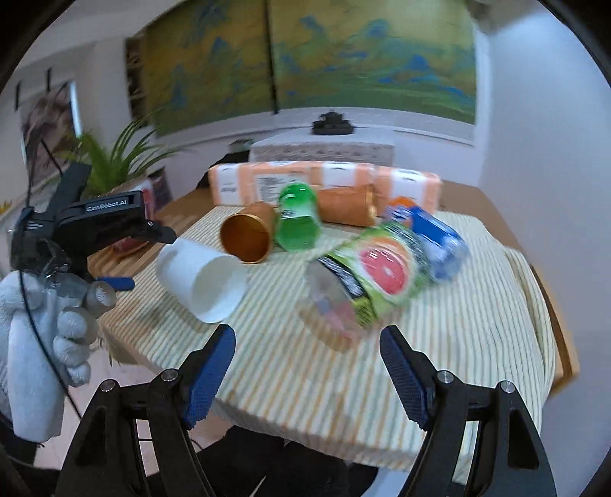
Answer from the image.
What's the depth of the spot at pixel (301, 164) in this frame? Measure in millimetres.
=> 400 mm
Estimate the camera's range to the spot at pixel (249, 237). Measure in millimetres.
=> 332 mm
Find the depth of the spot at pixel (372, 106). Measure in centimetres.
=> 134.3 cm
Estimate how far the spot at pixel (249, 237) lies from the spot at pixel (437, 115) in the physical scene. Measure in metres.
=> 1.661 m
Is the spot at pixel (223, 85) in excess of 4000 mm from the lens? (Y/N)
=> N
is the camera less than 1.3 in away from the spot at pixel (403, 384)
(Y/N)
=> N
